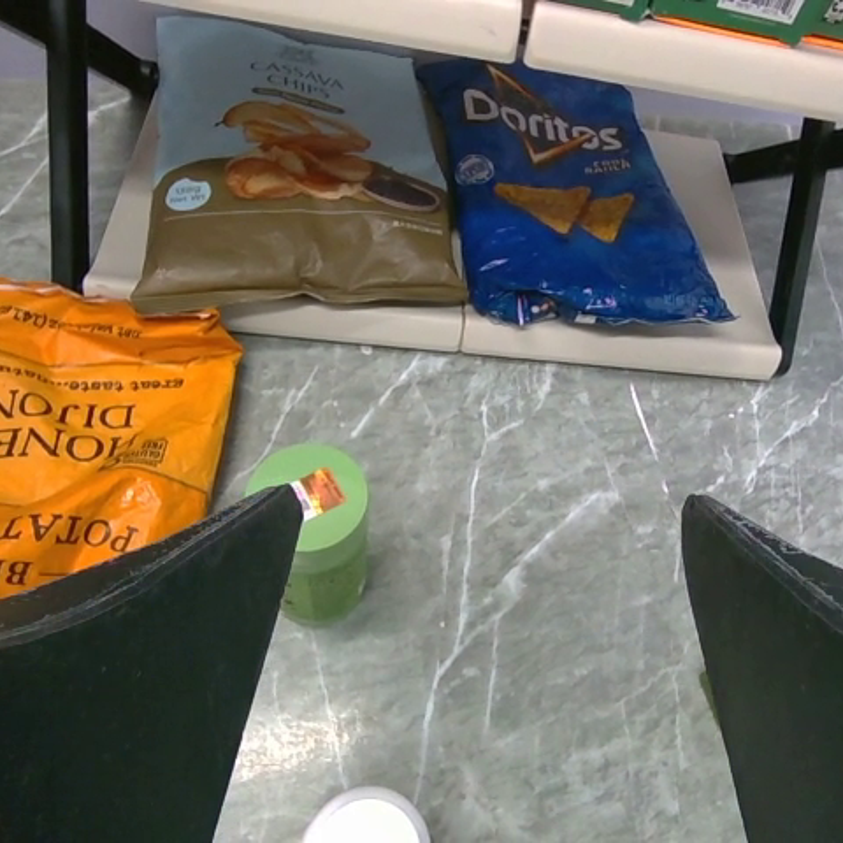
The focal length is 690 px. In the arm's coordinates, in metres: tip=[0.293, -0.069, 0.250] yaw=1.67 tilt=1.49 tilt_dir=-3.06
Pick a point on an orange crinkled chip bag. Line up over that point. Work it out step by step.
Orange crinkled chip bag: at (79, 439)
Spot straight below the gripper: (407, 725)
Offset right in the image ≈ -0.188 m
Offset up in the image ≈ 0.126 m
Image right, in the arm's axes = (cos(yaw), sin(yaw)) = (cos(1.67), sin(1.67)) = (-0.099, 0.995)
Image up, in the arm's axes = (-sin(yaw), cos(yaw)) = (-0.995, -0.099)
Move = offset right × image right + offset up × image up = -0.188 × (-0.099, 0.995) + 0.126 × (-0.995, -0.099) = (-0.107, -0.200) m
Goal = tip + move = (0.293, -0.069) + (-0.107, -0.200) = (0.186, -0.269) m
Distance to move = √((-0.107)² + (-0.200)²) = 0.227 m
Lined up already (within 0.02 m)? 0.227 ≥ 0.02, so no
